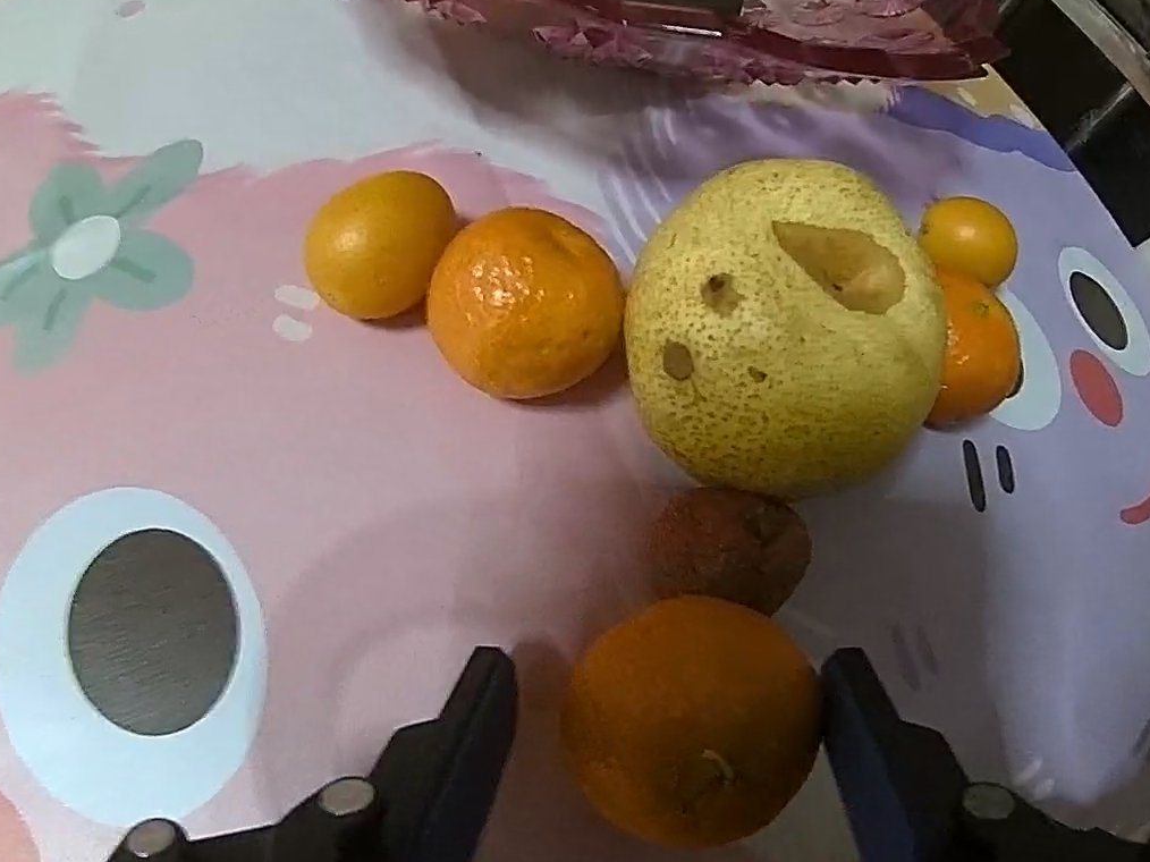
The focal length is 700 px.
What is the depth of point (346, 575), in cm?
12.6
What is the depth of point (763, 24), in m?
0.24
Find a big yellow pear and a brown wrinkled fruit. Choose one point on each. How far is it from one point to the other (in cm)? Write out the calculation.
Big yellow pear: pixel (783, 328), depth ≈ 11.1 cm
Brown wrinkled fruit: pixel (732, 549), depth ≈ 12.7 cm
Difference across the image ≈ 3.8 cm
Depth difference = 12.7 - 11.1 = 1.6 cm
Straight-line distance = √(difference across the image² + depth difference²) = √(3.8² + 1.6²) = 4.1 cm
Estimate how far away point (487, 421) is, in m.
0.15
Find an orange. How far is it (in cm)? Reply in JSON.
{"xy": [692, 719], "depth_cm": 10.0}
